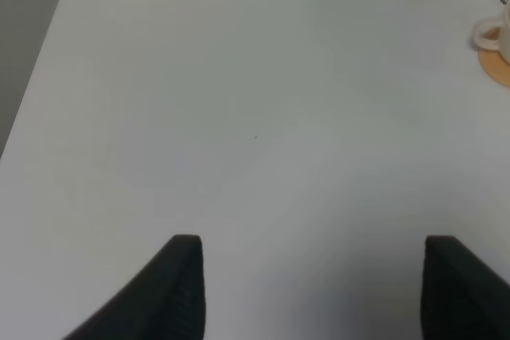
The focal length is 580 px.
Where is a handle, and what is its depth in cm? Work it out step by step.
Pixel: (482, 26)
Endpoints: (483, 49), (489, 17)
Apparent span = sqrt((489 - 483)**2 + (49 - 17)**2) = 33 px
Physical span ~ 2.2 cm
Distance from the camera = focal length * physical span / apparent span = 580 * 2.2 / 33 = 38.7 cm
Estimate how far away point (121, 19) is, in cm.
49.4
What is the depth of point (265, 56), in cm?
44.6
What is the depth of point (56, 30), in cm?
49.8
